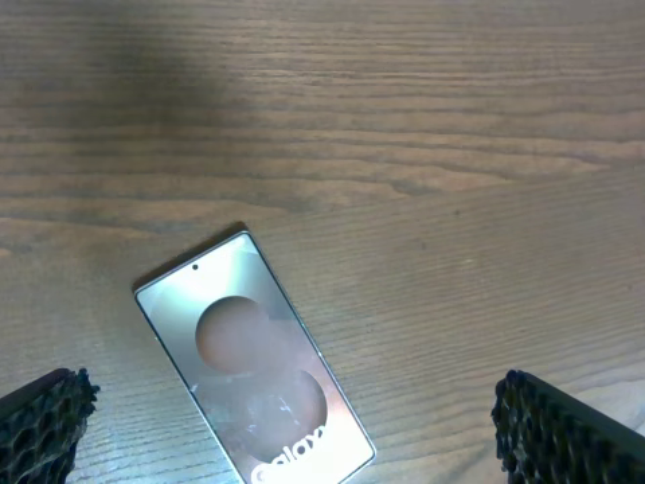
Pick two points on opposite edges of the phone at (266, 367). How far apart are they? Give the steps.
Real size ≈ 7.8 cm
Edges: (198, 408), (313, 341)
Apparent size = √((313 - 198)² + (408 - 341)²) = 133 px
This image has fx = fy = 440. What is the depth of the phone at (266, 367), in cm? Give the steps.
Distance from the camera = focal length × real size / apparent size = 440 × 7.8 / 133 = 25.8 cm
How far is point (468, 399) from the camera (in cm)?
30.1
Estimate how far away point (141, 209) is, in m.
0.259
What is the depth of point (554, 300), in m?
0.332
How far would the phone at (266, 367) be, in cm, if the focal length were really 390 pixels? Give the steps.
Distance from the camera = focal length × real size / apparent size = 390 × 7.8 / 133 = 22.9 cm
